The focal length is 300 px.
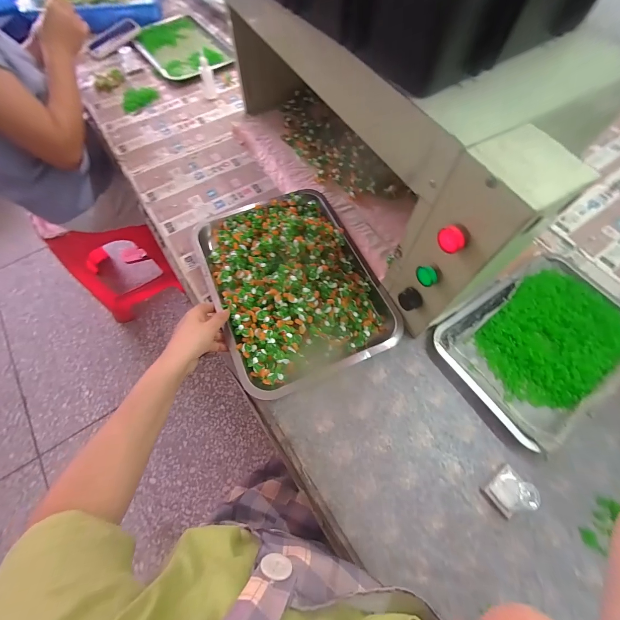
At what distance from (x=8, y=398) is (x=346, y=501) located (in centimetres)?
148.4

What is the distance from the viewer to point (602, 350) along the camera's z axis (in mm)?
450

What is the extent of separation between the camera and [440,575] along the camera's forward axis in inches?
13.67

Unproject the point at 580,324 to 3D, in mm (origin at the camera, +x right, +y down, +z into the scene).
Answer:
(430, 23, 473)

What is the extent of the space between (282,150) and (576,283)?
2.011ft

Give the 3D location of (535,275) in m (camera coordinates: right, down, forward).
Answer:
(0.389, -0.059, 0.514)

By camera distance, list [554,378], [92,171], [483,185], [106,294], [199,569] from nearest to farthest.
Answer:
1. [199,569]
2. [483,185]
3. [554,378]
4. [92,171]
5. [106,294]

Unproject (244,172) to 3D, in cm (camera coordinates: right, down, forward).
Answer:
(-14.0, -29.5, 64.0)

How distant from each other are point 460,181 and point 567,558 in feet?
1.50

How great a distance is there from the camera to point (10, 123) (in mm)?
576

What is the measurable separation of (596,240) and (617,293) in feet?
0.43

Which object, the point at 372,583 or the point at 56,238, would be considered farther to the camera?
the point at 56,238

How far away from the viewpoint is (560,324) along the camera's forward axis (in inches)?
18.86

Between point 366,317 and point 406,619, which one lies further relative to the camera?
point 366,317

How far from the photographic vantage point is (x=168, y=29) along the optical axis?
0.84 meters

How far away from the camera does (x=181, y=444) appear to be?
1090mm

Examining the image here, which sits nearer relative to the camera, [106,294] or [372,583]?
[372,583]

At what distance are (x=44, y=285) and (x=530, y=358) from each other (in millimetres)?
1788

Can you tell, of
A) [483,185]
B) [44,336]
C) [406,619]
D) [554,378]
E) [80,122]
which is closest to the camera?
[406,619]

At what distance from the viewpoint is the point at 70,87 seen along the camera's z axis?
65.8cm

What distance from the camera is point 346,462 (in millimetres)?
402

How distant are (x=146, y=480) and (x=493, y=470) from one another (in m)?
1.10

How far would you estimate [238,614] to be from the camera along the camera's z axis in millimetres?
179
